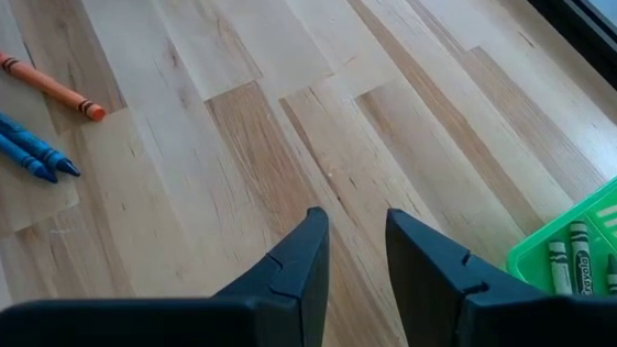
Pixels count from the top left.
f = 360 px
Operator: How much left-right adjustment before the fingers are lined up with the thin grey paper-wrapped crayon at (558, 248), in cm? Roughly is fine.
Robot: Right 13 cm.
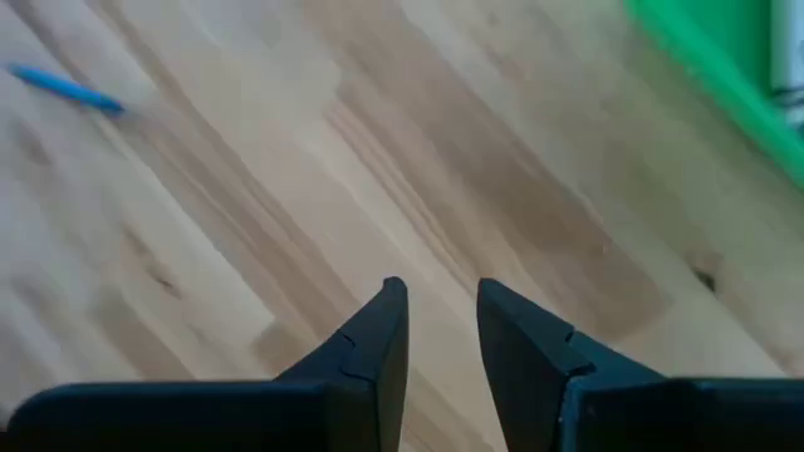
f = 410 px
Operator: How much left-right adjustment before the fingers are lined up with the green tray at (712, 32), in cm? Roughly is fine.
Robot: Right 9 cm.
